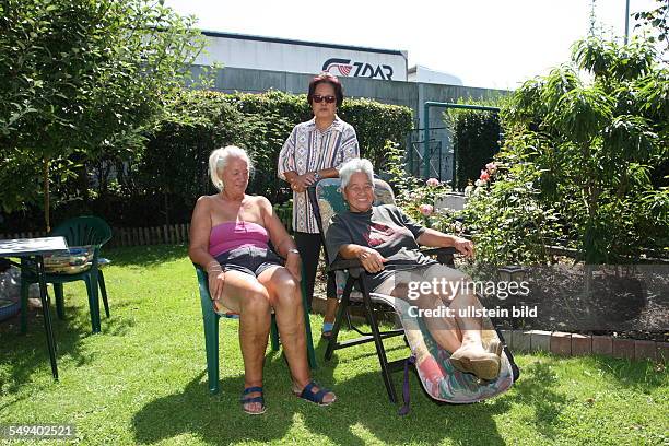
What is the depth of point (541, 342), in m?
3.529
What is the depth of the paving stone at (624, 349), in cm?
335.2
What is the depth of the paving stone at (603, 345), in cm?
340.8
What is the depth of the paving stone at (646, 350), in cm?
329.9
